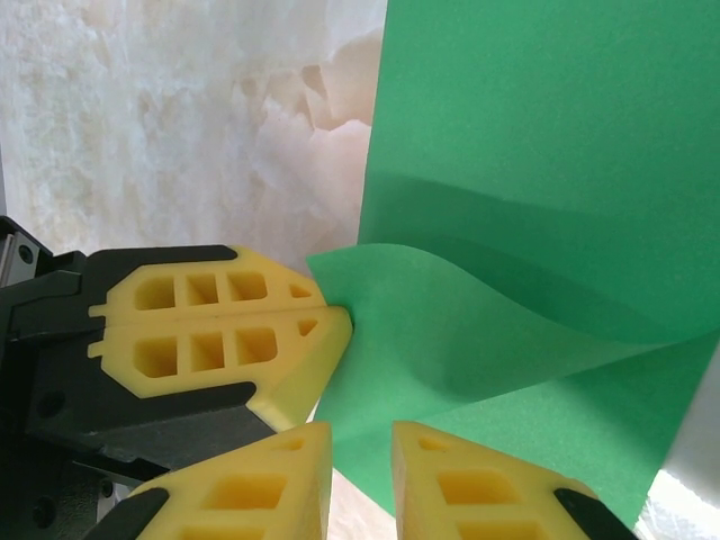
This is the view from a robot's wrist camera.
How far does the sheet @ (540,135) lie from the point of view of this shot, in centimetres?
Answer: approx. 9.9 cm
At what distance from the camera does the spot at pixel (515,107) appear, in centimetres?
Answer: approx. 10.2 cm
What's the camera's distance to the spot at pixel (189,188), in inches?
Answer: approx. 8.2 in
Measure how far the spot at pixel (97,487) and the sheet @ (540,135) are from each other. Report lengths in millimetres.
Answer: approx. 135 mm
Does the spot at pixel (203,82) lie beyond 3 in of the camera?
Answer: yes
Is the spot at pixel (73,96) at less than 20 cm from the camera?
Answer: no
